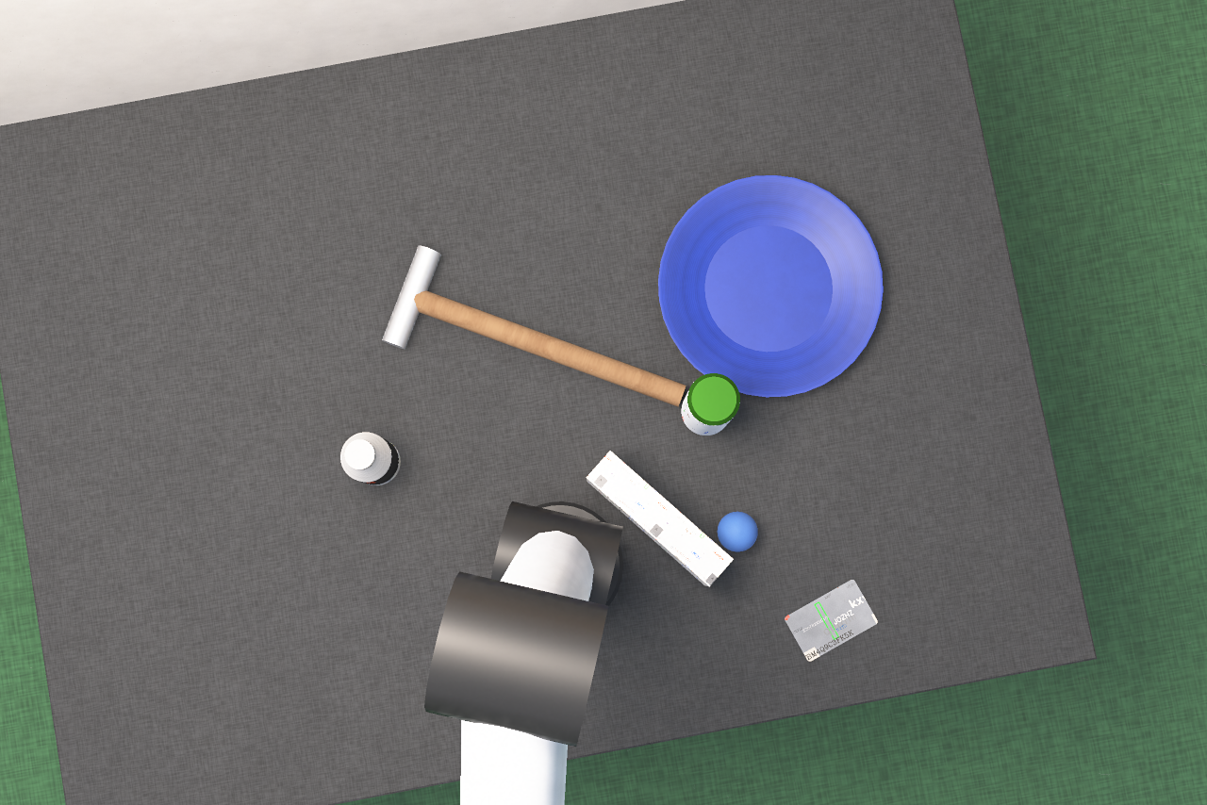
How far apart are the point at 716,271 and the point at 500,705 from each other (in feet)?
2.46

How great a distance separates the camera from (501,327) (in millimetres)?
1706

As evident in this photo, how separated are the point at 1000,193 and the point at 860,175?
76.4 cm

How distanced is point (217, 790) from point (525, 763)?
664mm

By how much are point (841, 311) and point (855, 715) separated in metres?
0.85

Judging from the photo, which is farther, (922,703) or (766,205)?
(922,703)

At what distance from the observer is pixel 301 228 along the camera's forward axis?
5.719 ft

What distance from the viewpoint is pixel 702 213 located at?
1.73 m

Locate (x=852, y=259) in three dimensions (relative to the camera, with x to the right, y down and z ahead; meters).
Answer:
(0.270, -0.155, 1.725)

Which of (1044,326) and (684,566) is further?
(1044,326)

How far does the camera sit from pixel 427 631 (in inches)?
66.92

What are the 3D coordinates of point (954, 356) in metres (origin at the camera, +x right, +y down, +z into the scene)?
(0.381, -0.050, 1.728)

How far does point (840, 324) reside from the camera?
1.72m

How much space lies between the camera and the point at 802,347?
172.4 centimetres

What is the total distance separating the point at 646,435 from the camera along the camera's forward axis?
5.643 ft

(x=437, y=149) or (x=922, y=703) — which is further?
(x=922, y=703)

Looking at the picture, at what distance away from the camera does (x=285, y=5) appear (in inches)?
61.61
